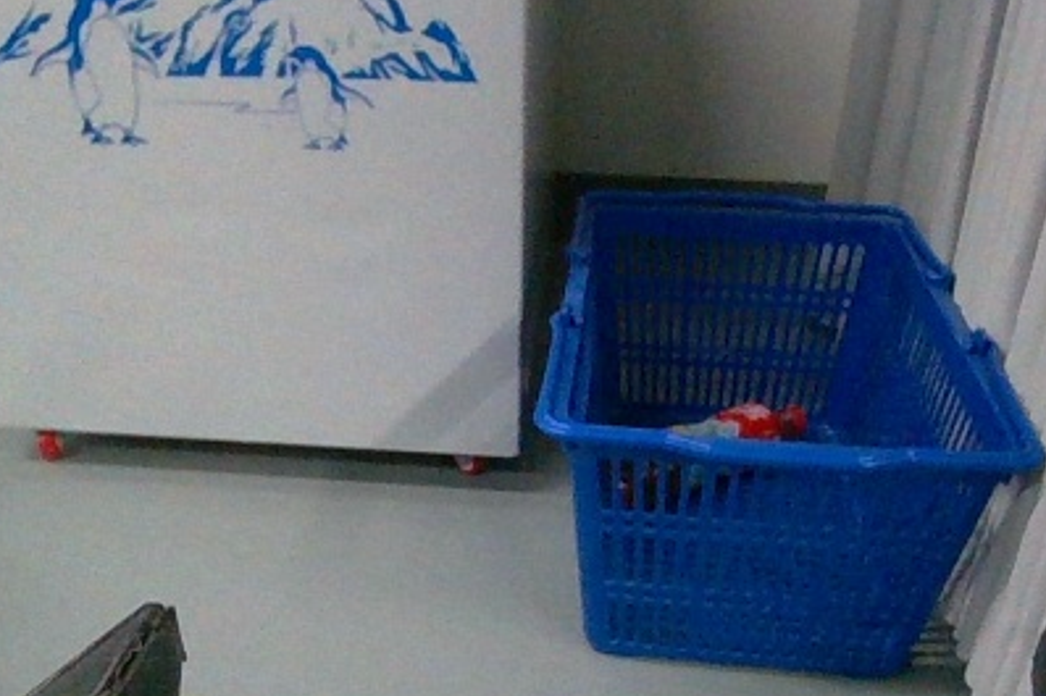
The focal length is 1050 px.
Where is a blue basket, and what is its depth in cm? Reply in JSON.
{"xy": [808, 555], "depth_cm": 78.4}
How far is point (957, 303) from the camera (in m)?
0.850
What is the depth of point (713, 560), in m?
0.799
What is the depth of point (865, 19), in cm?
110.0
